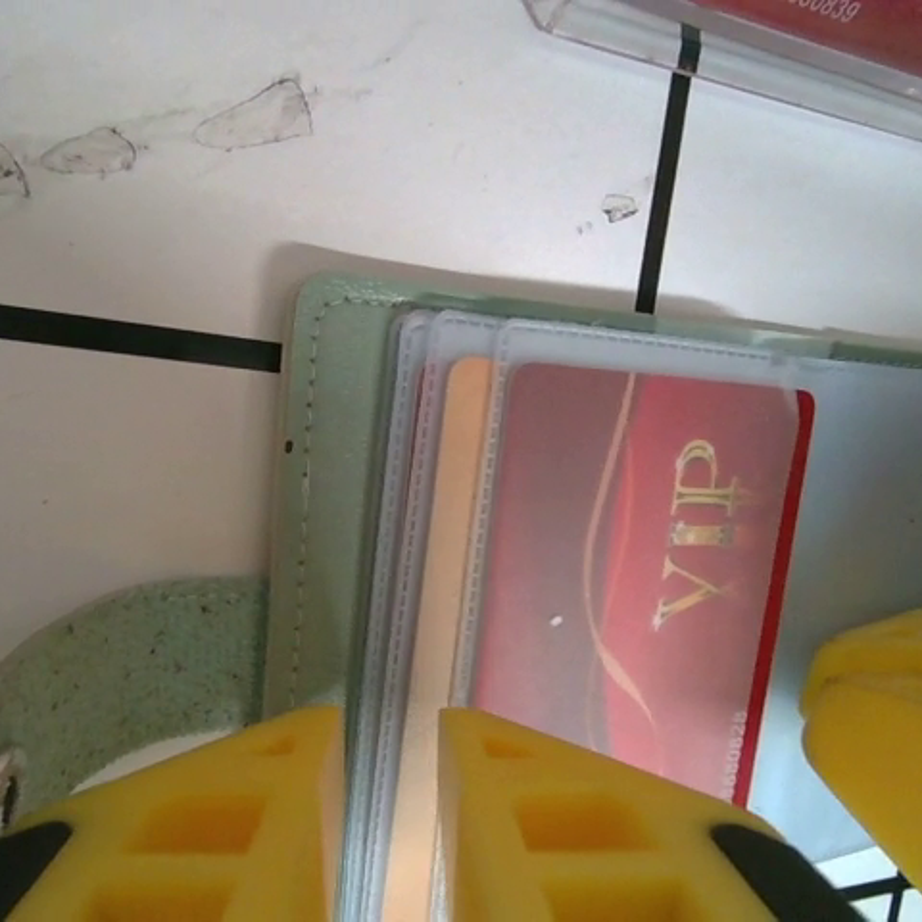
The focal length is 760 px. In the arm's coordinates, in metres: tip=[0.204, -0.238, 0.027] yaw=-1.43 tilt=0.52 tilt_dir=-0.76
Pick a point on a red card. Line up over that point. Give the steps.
Red card: pixel (646, 494)
Where the gripper would land: (350, 696)
Error right in the picture ≈ 0.048 m
Error up in the picture ≈ 0.026 m
Picture right, in the arm's axes = (cos(yaw), sin(yaw)) = (cos(-1.43), sin(-1.43)) = (0.140, -0.990)
Picture up, in the arm's axes = (-sin(yaw), cos(yaw)) = (0.990, 0.140)
Move = error right × picture right + error up × picture up = 0.048 × (0.140, -0.990) + 0.026 × (0.990, 0.140) = (0.032, -0.044) m
New position = tip + move = (0.204, -0.238) + (0.032, -0.044) = (0.236, -0.282) m
Distance to move = √(0.032² + (-0.044)²) = 0.054 m
Lined up before the move (within 0.02 m)? 0.054 ≥ 0.02, so no
